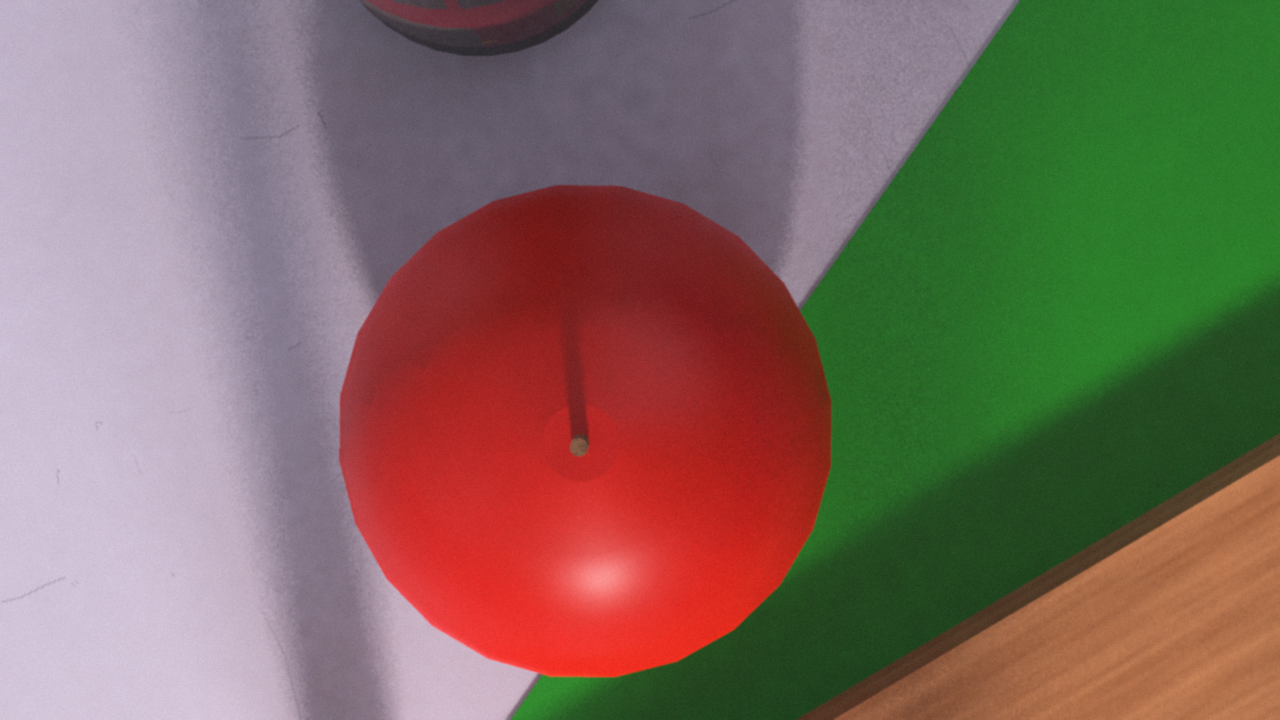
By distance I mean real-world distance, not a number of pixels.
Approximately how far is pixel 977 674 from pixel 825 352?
0.196 feet

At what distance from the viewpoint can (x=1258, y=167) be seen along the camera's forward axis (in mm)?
410

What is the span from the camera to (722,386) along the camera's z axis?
34.6cm

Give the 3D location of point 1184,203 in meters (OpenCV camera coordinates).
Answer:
(0.092, -0.026, 0.410)

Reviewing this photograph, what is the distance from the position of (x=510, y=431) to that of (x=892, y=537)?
95 millimetres

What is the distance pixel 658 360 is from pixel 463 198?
8.0 centimetres

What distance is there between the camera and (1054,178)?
410 mm

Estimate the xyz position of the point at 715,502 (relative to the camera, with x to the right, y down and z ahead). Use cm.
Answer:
(1.1, 2.0, 34.6)

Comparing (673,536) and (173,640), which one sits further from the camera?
(173,640)

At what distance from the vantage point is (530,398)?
13.43 inches

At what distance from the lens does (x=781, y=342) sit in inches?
14.01

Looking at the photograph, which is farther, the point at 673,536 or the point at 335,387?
the point at 335,387

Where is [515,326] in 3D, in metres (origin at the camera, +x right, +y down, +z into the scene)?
(-0.018, -0.005, 0.344)

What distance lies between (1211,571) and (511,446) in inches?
4.92

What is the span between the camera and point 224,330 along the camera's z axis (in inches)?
16.18

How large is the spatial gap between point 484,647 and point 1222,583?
123 millimetres

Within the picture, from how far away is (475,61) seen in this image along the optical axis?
1.345 ft

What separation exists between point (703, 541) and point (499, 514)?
0.03 m

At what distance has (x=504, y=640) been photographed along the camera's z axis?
35.6 cm

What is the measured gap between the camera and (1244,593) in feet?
1.29
